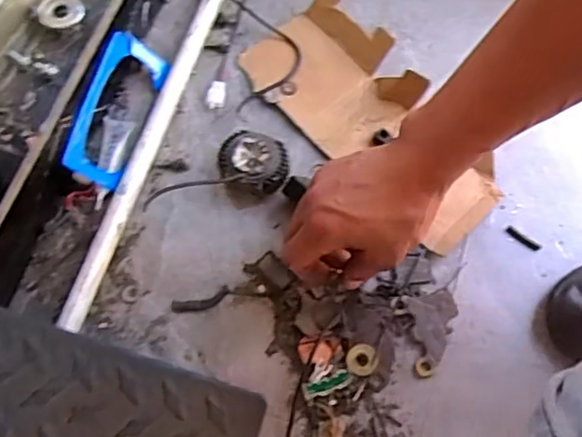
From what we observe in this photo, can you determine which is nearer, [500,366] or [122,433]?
[122,433]

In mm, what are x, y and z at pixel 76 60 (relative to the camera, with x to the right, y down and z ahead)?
(-199, -147, 567)

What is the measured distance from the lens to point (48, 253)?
57.2cm

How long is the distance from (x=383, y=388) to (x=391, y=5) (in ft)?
1.397

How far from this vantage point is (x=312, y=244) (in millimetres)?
461

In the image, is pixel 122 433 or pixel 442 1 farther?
pixel 442 1

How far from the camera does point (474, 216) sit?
0.572m

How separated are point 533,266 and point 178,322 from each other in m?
0.337

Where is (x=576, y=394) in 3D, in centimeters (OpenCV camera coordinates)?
(11.9, 7.3, 24.5)

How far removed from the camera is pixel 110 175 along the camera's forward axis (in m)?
0.586

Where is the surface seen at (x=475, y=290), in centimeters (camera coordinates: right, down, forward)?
(17.3, 6.8, 55.5)

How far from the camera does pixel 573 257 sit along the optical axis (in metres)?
0.563

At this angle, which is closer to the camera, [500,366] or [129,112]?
[500,366]

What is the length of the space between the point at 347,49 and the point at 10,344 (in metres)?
0.432

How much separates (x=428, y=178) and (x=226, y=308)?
23.3 cm

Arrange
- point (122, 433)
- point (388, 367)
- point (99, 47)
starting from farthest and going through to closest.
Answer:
point (99, 47), point (388, 367), point (122, 433)

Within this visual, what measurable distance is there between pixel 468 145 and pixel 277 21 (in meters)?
0.346

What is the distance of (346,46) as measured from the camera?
2.131ft

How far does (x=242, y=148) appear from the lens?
1.875 ft

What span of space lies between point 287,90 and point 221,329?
0.257 metres

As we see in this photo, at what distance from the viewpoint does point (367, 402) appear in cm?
52.2

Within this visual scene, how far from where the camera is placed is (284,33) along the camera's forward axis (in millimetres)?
662

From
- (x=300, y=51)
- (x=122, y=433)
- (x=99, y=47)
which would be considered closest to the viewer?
(x=122, y=433)
